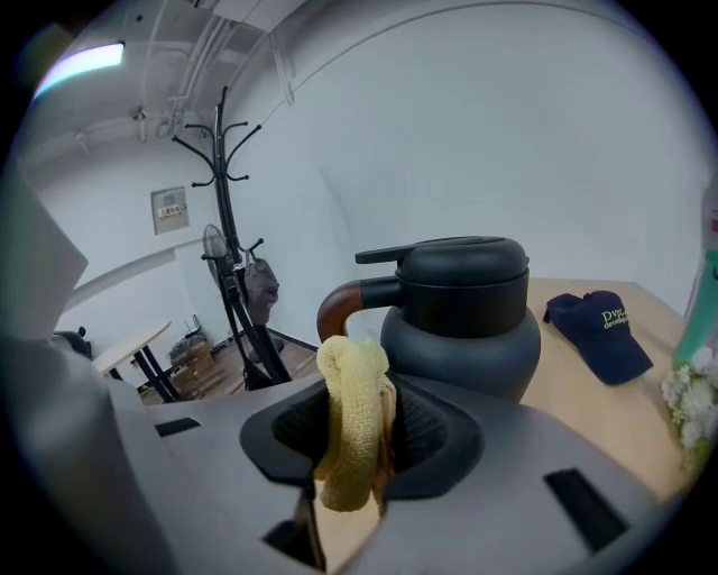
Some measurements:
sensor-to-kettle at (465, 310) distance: 8.4 centimetres
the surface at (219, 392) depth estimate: 129.6 centimetres
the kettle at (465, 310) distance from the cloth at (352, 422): 8.2 centimetres
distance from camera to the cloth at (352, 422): 7.1 centimetres
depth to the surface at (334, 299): 12.0 centimetres
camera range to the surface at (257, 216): 142.2 centimetres
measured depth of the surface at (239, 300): 58.1 centimetres
